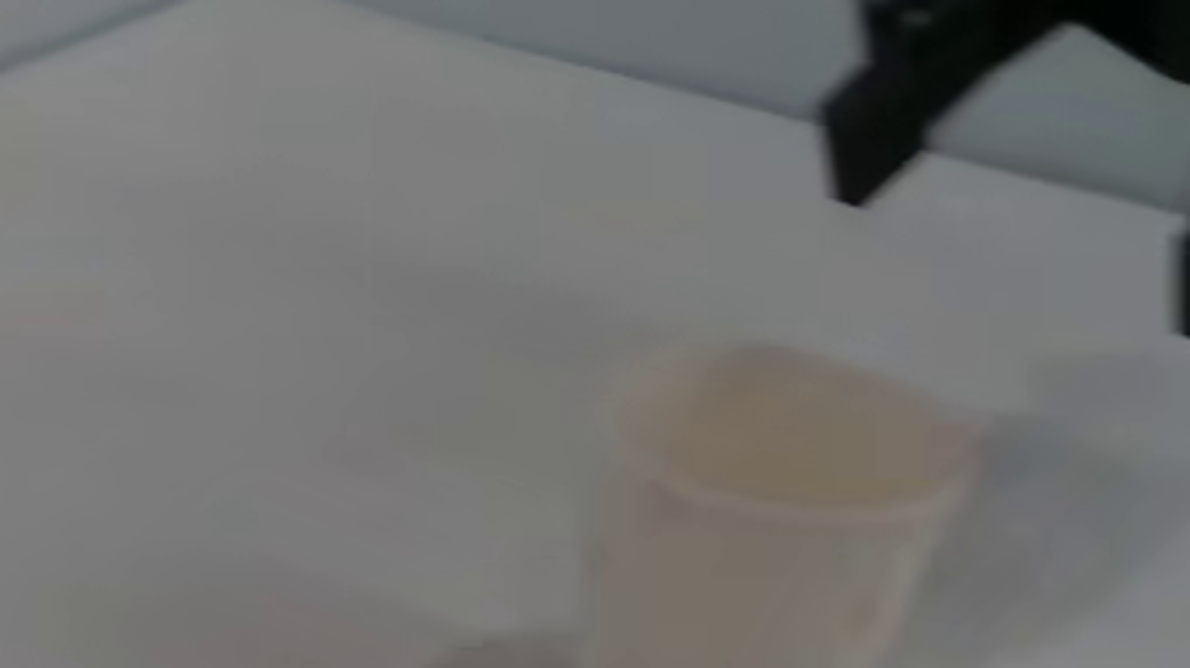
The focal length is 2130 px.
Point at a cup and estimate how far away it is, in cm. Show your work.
Position in the image: (705, 641)
Opposite edges: (592, 528), (880, 656)
Apparent size = sqrt((880 - 592)^2 + (656 - 528)^2) = 315 px
True size: about 5.8 cm
Depth = focal length * true size / apparent size = 2130 * 5.8 / 315 = 39.2 cm
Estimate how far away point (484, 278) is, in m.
0.65
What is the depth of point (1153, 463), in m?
0.61
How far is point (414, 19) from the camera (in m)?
0.87
